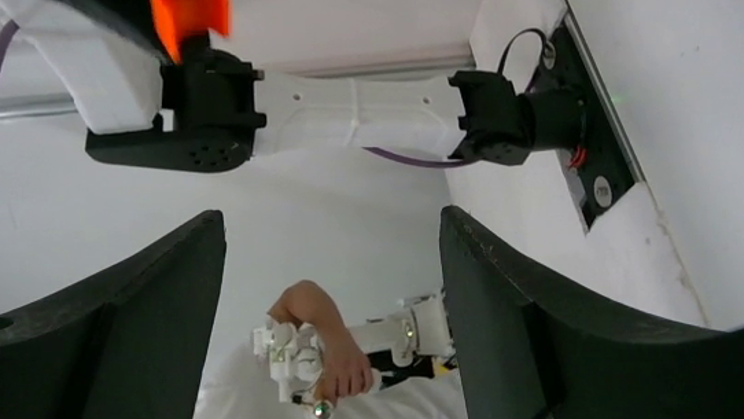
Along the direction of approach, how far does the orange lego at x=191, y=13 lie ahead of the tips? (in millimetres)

I'd say 26 millimetres.

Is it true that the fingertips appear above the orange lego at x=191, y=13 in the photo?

No.

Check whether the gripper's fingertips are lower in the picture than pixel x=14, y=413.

No.

